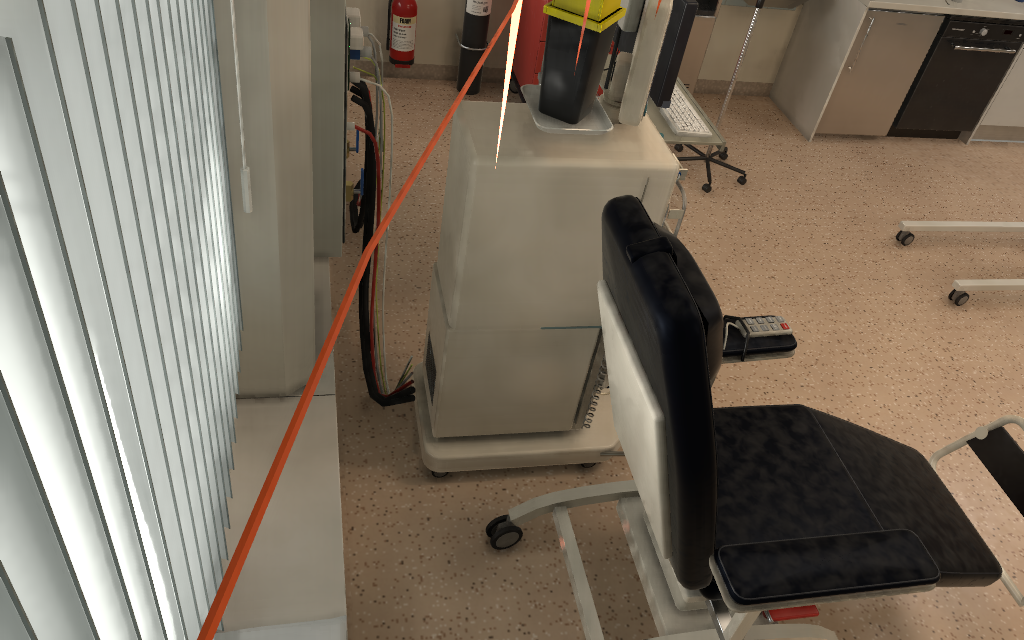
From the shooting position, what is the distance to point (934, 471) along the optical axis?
268.8 centimetres

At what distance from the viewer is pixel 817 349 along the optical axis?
368.2cm

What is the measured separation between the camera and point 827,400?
11.276 ft

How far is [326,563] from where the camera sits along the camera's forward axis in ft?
6.99

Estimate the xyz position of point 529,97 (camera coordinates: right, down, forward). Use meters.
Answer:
(0.045, -0.570, 2.101)

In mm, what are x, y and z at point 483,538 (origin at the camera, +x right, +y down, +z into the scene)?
(-93, 716, 2688)

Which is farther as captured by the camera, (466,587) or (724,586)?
(466,587)

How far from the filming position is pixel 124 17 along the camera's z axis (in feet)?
2.89

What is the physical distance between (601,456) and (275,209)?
143.6 cm

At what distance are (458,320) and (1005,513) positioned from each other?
2260mm

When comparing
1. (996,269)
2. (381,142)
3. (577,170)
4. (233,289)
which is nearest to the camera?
(233,289)

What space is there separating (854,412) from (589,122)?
2032 mm

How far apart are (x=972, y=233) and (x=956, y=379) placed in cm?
141.7

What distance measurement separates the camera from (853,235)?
14.664 ft

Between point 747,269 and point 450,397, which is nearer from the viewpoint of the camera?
point 450,397

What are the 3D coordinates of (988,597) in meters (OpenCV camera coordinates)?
(1.630, 0.949, 2.806)

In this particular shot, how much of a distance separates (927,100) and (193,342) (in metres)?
5.26

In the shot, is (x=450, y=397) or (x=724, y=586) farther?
(x=450, y=397)

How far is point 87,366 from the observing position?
0.69 meters

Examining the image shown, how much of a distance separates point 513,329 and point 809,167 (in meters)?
3.23

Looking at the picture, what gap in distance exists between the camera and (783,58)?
5.51 m

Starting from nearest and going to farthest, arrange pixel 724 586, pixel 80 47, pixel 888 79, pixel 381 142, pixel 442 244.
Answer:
pixel 80 47, pixel 724 586, pixel 442 244, pixel 381 142, pixel 888 79

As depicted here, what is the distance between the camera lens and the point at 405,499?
9.047 ft
